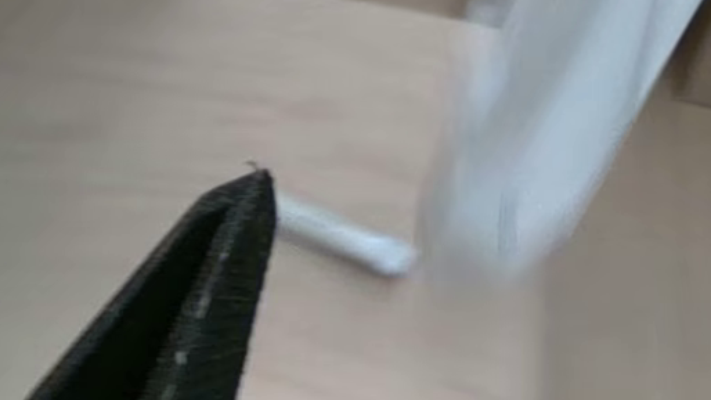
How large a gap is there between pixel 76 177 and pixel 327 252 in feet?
0.335

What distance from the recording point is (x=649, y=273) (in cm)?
130.5

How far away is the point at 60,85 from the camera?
1.318 feet

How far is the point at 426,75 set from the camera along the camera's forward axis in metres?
0.426

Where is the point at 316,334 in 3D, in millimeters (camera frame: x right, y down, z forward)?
(-13, 47, 320)

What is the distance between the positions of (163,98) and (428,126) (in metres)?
0.113

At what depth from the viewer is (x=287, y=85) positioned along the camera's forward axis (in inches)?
16.23

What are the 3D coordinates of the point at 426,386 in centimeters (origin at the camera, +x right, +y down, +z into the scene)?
(2.5, 6.4, 30.6)

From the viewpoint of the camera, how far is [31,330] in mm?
315

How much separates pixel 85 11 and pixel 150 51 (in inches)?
1.66

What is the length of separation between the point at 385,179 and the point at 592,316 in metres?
0.940

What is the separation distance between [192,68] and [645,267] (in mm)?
1043

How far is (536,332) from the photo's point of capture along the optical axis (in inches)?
13.26

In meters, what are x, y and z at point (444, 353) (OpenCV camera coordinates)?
(0.032, 0.055, 0.317)

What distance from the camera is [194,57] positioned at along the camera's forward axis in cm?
42.0

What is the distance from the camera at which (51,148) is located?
14.77 inches

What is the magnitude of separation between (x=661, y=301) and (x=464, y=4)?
702 millimetres

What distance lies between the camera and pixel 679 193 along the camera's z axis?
56.11 inches
